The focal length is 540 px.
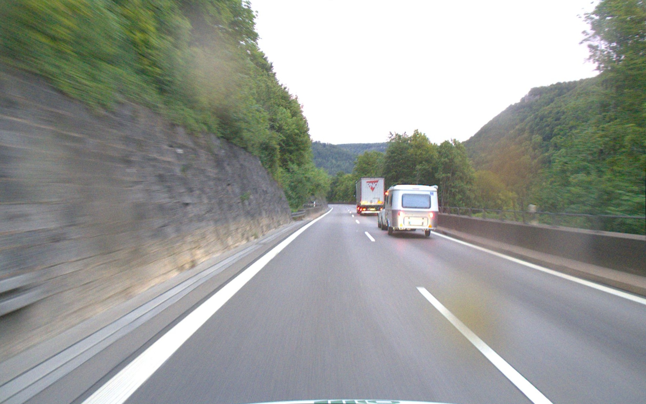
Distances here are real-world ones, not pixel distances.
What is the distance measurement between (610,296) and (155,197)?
8711 mm

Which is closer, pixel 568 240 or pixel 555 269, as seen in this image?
pixel 555 269

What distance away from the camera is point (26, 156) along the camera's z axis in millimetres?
6631

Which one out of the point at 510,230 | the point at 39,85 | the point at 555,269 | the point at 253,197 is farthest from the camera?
the point at 253,197

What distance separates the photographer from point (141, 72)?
13276 mm

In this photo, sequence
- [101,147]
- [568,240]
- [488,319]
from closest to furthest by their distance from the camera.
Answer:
[488,319], [101,147], [568,240]

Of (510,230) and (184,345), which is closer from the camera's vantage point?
(184,345)

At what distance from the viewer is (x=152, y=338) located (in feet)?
19.6

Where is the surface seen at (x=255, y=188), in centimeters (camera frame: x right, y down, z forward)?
(-349, -48, 2600)

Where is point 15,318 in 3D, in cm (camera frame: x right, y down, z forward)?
(-311, 114, 539)

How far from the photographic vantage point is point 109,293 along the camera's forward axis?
755cm

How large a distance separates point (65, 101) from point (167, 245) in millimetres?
3446

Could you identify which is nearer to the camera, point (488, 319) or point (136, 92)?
point (488, 319)

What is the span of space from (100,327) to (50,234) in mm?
1230

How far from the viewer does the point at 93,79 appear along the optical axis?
9644 mm

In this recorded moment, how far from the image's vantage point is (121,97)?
37.5ft

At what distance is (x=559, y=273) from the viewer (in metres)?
12.5

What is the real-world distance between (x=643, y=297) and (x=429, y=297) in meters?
3.75

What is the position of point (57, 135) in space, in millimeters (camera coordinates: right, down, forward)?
(-3833, -860, 7699)

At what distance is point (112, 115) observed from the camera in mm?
10276

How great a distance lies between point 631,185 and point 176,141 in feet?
66.3

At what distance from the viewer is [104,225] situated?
821cm

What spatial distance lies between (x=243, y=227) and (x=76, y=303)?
1290cm
